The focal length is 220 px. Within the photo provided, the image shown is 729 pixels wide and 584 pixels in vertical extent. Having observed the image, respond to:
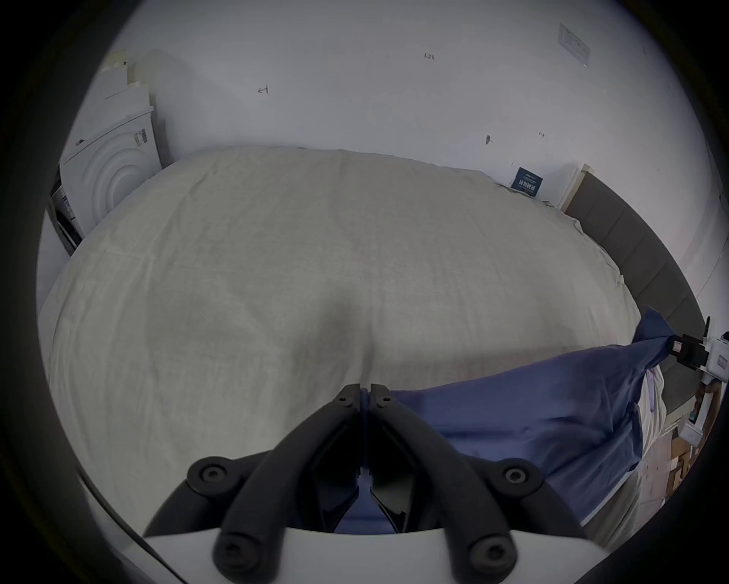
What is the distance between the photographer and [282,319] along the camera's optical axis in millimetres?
238

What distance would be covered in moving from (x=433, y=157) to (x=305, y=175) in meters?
0.606

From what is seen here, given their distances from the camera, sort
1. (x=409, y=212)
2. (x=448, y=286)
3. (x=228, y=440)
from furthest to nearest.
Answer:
1. (x=409, y=212)
2. (x=448, y=286)
3. (x=228, y=440)

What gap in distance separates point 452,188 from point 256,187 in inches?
21.31

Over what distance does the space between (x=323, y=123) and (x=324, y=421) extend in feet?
3.214

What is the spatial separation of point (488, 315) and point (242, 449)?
34.8 cm

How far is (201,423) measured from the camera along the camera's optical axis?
15.0cm

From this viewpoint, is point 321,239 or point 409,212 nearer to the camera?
point 321,239

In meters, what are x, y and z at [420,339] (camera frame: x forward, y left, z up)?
(0.247, -0.066, -0.056)

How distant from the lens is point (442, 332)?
25.6 centimetres

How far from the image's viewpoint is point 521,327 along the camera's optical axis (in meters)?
0.278

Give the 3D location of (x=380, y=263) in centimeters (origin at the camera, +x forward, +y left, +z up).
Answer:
(31.2, -2.3, 4.2)

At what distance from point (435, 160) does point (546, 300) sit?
0.761 metres

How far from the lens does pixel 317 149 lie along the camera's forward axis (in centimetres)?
70.1

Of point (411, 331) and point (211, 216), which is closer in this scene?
point (411, 331)

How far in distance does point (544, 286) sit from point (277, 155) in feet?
2.828

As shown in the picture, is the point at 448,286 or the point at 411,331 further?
the point at 448,286

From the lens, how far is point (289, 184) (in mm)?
448

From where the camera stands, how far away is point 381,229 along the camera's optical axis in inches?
14.47

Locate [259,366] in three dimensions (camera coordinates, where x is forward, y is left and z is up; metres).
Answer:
(0.201, 0.111, -0.078)

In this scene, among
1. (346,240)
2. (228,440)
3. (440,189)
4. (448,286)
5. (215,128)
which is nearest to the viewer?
(228,440)

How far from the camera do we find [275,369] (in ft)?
0.665

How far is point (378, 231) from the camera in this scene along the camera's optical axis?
36.2 cm
